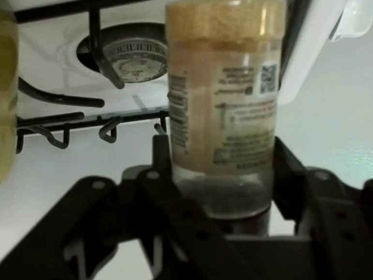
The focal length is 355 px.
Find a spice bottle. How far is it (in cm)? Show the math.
Position in the image: (224, 106)
Opposite edges: (169, 107), (276, 107)
Size in the image = 276 − 169 = 107 px
Physical size ≈ 3.9 cm
Distance = focal length × physical size / size in the image = 355 × 3.9 / 107 = 12.9 cm
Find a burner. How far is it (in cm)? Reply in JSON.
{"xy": [137, 60], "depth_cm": 28.0}
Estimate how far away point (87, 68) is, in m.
0.31
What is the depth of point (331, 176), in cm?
12.6
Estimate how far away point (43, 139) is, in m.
0.49
